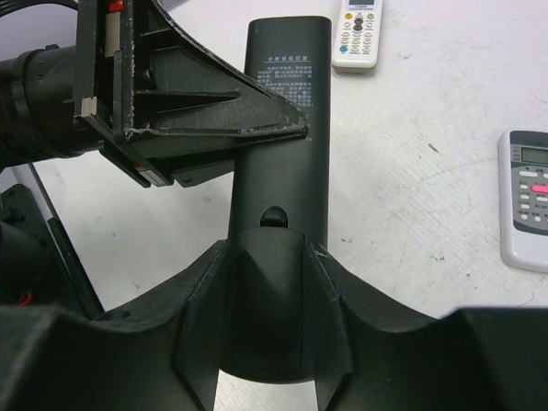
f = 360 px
Query: Depth estimate for point (462, 171), please. Use centimetres. Tell me briefly.
Result: Close to 34.1 cm.
Query: Say which is more distant from the camera: point (267, 107) or point (496, 198). Answer in a sentence.
Result: Point (496, 198) is the more distant one.
Query: Point (56, 138) is how far from the camera, in centimetres? Tell me briefly.
Result: Approximately 18.9 cm.
Query: how far away is point (517, 174) from the camera in this shot
Use centimetres. Tell me briefly.
Result: Roughly 31.4 cm from the viewpoint.
Query: Distance between point (517, 174) and point (267, 107) please
Use centimetres. Tell me briefly.
Result: About 26.0 cm.
